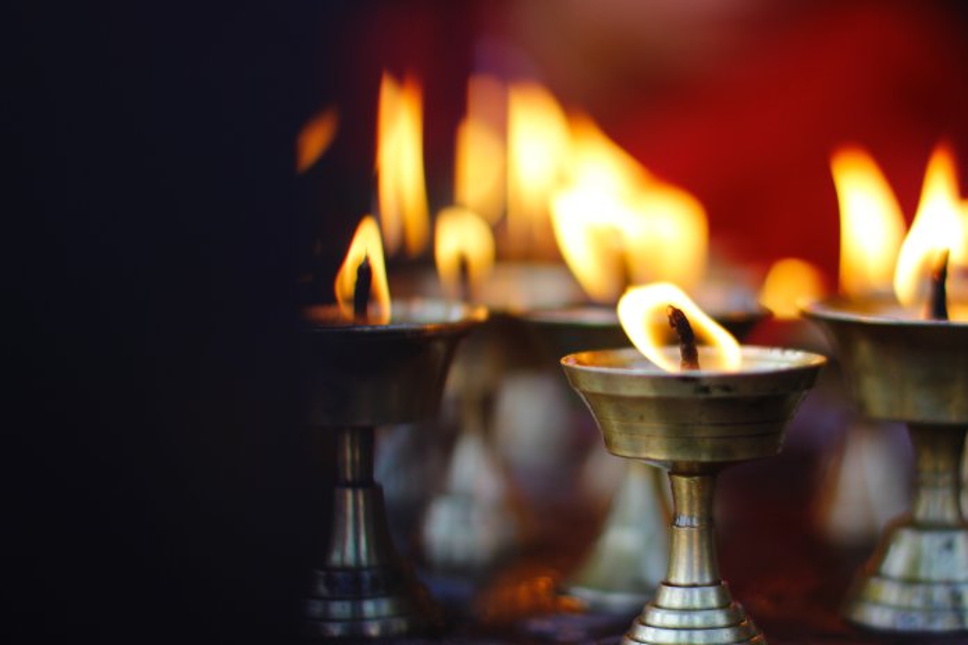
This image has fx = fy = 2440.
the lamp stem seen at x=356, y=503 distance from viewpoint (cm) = 51.1
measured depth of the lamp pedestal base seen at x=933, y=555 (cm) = 51.7
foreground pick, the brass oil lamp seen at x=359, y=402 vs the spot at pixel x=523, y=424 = brass oil lamp seen at x=359, y=402
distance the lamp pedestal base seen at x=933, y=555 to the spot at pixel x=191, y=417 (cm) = 16.6
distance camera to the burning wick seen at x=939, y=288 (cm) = 50.3
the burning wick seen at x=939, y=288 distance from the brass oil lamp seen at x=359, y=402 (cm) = 12.2
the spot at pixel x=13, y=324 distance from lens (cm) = 41.8
